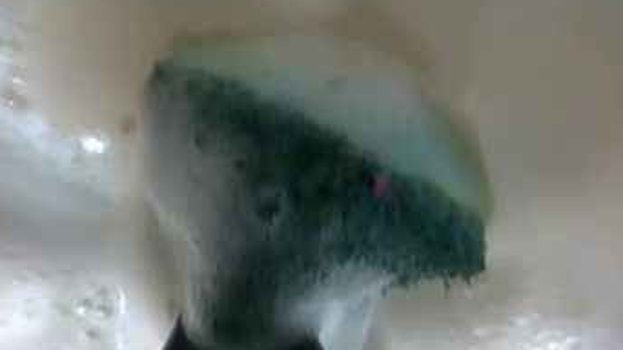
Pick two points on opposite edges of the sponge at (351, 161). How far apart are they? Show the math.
True span: about 5.0 cm
Opposite edges: (159, 216), (466, 130)
Span in the image = sqrt((466 - 159)^2 + (216 - 130)^2) = 319 px
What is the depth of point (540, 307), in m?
0.107
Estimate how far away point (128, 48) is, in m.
0.082
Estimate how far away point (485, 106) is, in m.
0.095
